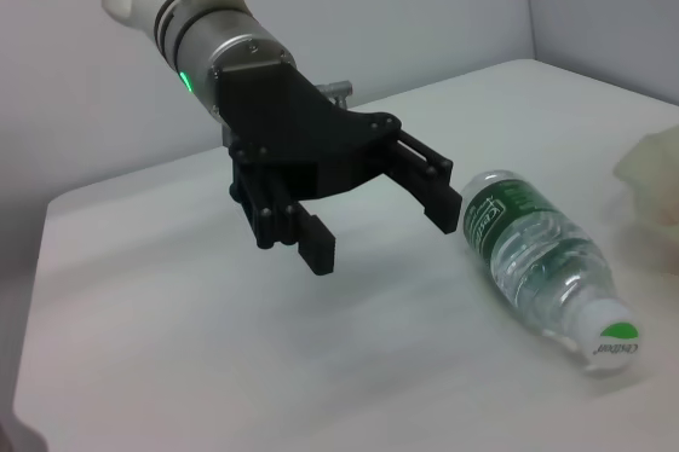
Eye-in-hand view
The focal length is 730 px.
Prompt: I'm curious how wide the bottle is. In mm, please. Reply in plain English.
Response: Just about 60mm.

Prompt: Could you estimate how far the bottle is from the camera in mm? Reply in plain English.
Response: Its depth is about 410mm.

